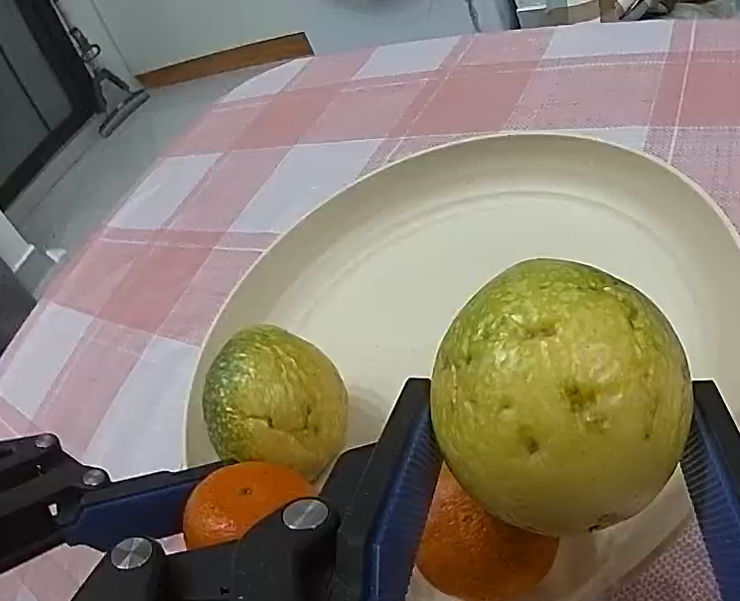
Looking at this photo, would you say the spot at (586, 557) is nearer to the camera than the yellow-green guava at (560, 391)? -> No.
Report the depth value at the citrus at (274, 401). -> Approx. 17.1 centimeters.
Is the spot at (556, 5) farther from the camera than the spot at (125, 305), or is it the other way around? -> The spot at (556, 5).
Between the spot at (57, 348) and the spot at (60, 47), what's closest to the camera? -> The spot at (57, 348).
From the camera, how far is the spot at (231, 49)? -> Approx. 184.0 centimeters.
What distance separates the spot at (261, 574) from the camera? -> Approx. 7.5 centimeters.
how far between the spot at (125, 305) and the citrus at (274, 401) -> Approx. 20.6 centimeters.
